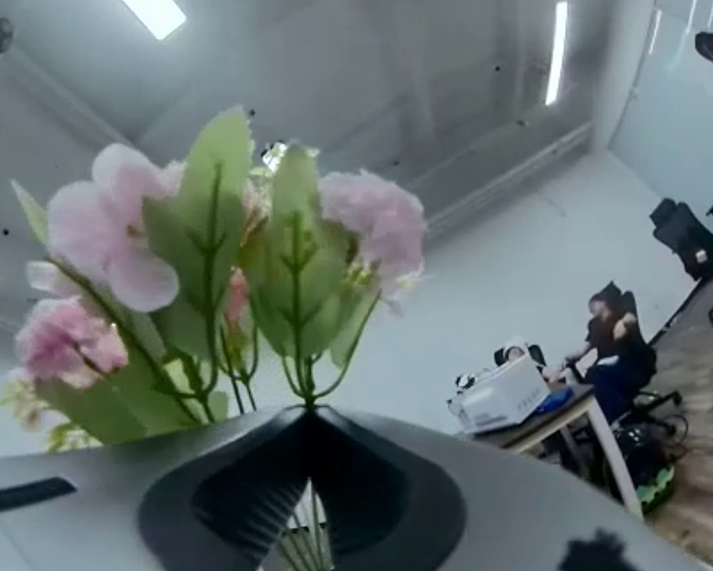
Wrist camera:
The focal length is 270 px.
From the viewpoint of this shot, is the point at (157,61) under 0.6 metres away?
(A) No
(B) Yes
A
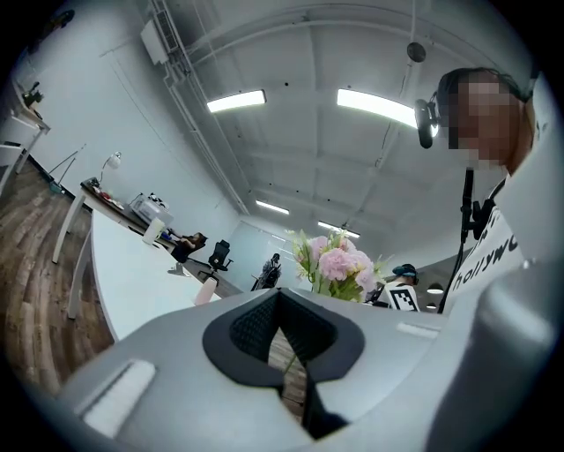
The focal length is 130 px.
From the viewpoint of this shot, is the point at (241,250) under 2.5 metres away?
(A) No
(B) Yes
A
